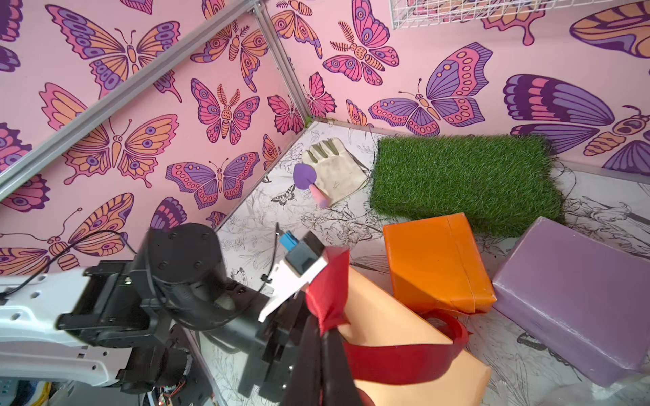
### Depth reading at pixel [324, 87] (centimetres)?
76.8 cm

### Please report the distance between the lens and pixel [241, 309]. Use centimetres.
24.0 cm

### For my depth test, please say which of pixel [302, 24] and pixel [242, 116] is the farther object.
Pixel [242, 116]

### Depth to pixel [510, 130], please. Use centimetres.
49.2 cm

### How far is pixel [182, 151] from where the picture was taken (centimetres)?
66.3 cm

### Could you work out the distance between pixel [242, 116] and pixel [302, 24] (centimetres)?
31.4 cm

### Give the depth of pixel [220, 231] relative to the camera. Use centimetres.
72.5 cm

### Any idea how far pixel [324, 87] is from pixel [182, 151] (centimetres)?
48.2 cm

